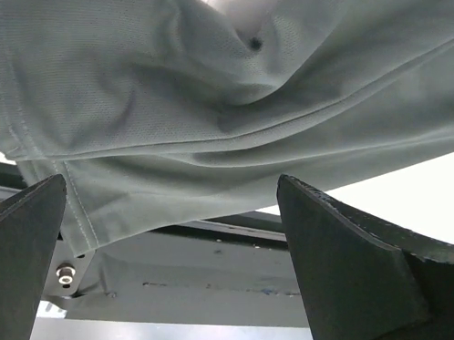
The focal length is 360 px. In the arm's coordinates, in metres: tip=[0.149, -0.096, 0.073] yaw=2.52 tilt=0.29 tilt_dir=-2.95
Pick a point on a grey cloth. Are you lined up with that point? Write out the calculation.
Grey cloth: at (130, 91)
Going straight down, the gripper lands at: (153, 119)
Gap right in the picture ≈ -0.010 m
Gap up in the picture ≈ 0.011 m
Picture right, in the arm's axes = (cos(yaw), sin(yaw)) = (cos(2.52), sin(2.52)) = (-0.813, 0.582)
Picture up, in the arm's axes = (-sin(yaw), cos(yaw)) = (-0.582, -0.813)
Move = gap right · picture right + gap up · picture up = -0.010 · (-0.813, 0.582) + 0.011 · (-0.582, -0.813) = (0.002, -0.015) m
Goal = tip + move = (0.149, -0.096) + (0.002, -0.015) = (0.151, -0.111) m
Distance to move = √(0.002² + (-0.015)²) = 0.015 m
Lined up (within 0.02 m)? 0.015 < 0.02, so yes
